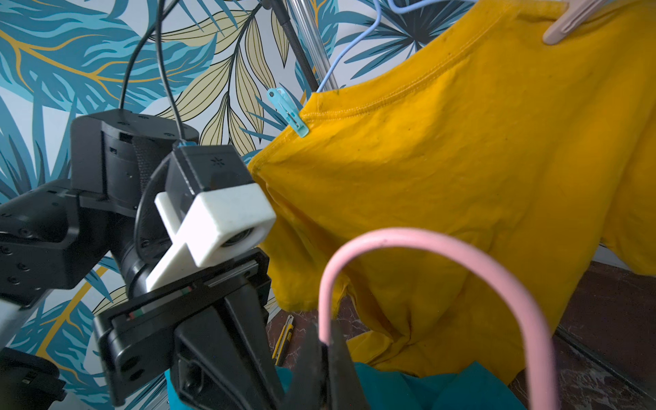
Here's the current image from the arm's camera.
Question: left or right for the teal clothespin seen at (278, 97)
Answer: left

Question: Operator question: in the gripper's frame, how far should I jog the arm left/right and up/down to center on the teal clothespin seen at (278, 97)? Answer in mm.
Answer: 47 mm left, 72 mm up

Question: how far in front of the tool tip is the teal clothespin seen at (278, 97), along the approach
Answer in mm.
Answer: 194 mm

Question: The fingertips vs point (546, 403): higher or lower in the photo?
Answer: higher

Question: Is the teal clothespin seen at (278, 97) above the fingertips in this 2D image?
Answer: yes

